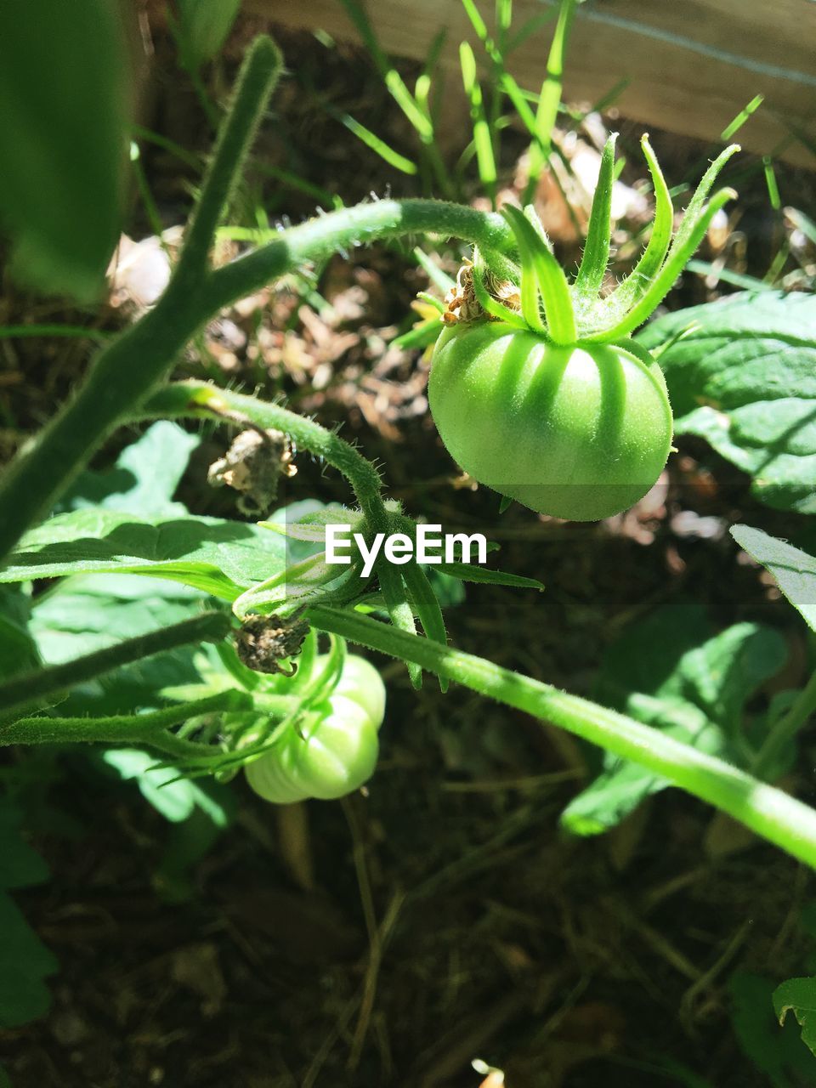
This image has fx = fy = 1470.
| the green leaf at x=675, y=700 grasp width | 1.9 inches |
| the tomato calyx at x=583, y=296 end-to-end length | 2.3 inches |
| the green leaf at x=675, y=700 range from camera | 16.6 inches |
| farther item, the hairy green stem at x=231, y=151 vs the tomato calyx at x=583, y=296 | The tomato calyx |
